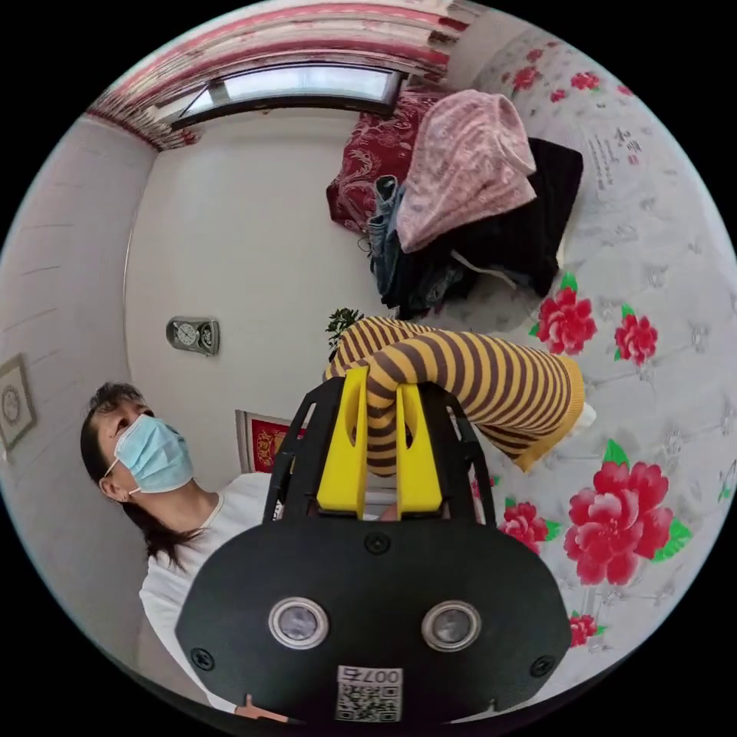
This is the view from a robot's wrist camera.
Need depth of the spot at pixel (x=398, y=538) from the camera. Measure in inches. 1.8 in.
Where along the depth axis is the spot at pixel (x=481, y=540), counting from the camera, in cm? 4.2 cm.
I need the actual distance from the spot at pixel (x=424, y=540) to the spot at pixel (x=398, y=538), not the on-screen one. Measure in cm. 0.7 cm.
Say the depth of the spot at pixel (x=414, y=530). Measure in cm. 4.7 cm.
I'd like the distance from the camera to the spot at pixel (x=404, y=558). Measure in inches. 1.6 in.
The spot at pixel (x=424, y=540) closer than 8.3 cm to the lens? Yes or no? Yes.
